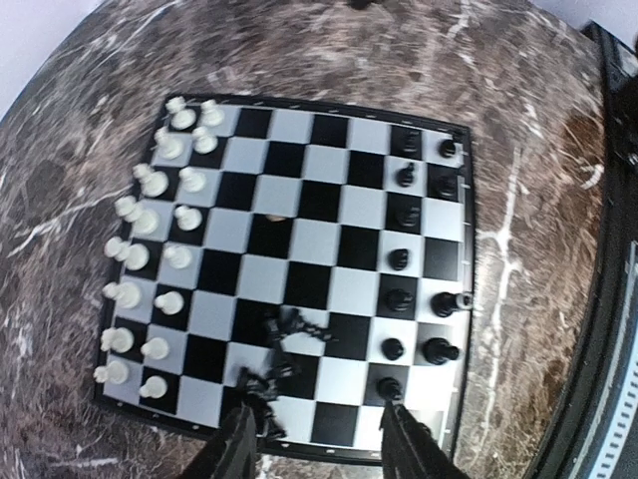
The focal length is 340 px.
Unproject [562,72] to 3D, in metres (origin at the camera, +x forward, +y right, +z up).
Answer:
(0.319, 0.324, 0.217)

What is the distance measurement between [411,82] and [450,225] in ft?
0.509

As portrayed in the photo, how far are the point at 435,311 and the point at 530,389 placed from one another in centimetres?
12.2

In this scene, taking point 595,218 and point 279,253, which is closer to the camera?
point 279,253

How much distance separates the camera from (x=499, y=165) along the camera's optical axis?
28.1cm

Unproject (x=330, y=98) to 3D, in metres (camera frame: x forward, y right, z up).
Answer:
(0.297, 0.018, 0.131)

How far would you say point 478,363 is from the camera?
236 mm

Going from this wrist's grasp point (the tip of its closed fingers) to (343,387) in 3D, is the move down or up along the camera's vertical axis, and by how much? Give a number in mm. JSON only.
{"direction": "down", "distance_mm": 46}

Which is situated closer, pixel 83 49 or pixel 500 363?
pixel 500 363

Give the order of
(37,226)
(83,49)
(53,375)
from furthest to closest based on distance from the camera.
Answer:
1. (83,49)
2. (37,226)
3. (53,375)

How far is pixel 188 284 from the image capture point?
23.6 centimetres

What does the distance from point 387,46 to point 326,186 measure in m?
0.189

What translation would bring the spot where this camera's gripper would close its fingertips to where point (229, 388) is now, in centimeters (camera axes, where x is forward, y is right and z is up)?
(12.6, -5.8, -4.8)

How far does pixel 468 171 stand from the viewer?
0.261m

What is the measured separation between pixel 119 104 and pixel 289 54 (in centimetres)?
18.6

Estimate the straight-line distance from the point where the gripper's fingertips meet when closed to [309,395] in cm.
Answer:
13.5

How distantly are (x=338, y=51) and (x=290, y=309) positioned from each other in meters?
0.259

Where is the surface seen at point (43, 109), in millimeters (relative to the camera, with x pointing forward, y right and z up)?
(305, -323, 159)

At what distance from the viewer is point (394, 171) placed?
0.850 ft

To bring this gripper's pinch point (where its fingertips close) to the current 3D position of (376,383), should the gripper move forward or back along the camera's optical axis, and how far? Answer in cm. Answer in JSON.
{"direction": "forward", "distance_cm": 12.6}

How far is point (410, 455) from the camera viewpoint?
0.209ft

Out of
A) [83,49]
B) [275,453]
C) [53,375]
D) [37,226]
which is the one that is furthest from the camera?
[83,49]

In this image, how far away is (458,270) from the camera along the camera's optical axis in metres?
0.238

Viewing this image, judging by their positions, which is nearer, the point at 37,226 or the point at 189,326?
the point at 189,326

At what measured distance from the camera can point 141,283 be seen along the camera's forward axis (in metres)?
0.236

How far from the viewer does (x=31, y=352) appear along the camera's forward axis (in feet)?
0.770

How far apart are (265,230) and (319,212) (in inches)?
1.63
